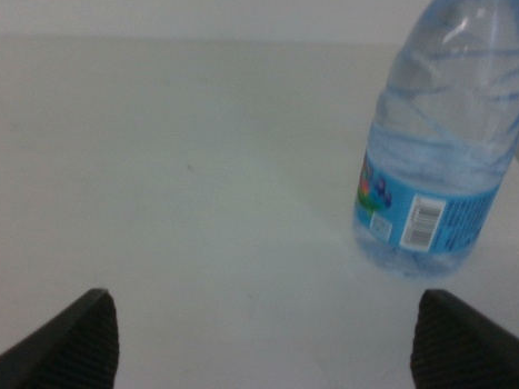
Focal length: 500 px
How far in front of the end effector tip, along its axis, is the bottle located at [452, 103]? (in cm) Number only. 10.4
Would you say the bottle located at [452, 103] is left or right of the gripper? right
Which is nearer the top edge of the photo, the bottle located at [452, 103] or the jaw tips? the bottle located at [452, 103]
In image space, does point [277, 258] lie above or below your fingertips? above
